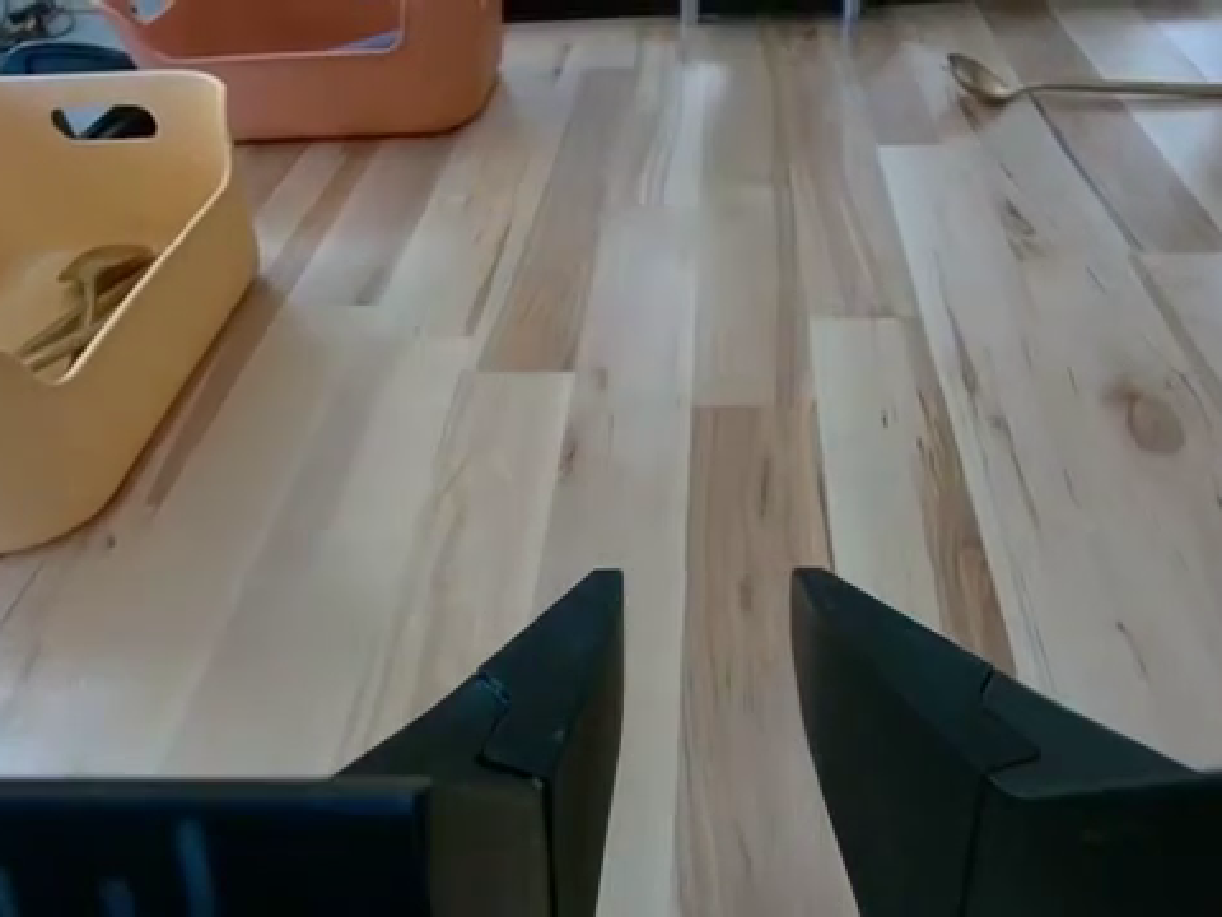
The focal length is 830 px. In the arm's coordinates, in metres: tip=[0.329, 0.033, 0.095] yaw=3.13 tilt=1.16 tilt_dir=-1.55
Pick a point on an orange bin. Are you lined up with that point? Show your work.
Orange bin: pixel (337, 67)
Going straight down, the gripper lands at: (723, 899)
Error right in the picture ≈ -0.169 m
Error up in the picture ≈ 0.383 m
Picture right, in the arm's axes = (cos(yaw), sin(yaw)) = (cos(3.13), sin(3.13)) = (-1.000, 0.012)
Picture up, in the arm's axes = (-sin(yaw), cos(yaw)) = (-0.012, -1.000)
Move = error right * picture right + error up * picture up = -0.169 * (-1.000, 0.012) + 0.383 * (-0.012, -1.000) = (0.164, -0.385) m
New position = tip + move = (0.329, 0.033) + (0.164, -0.385) = (0.493, -0.352) m
Length of the move = sqrt(0.164^2 + (-0.385)^2) = 0.418 m
Lined up (within 0.02 m)? 0.418 >= 0.02, so no
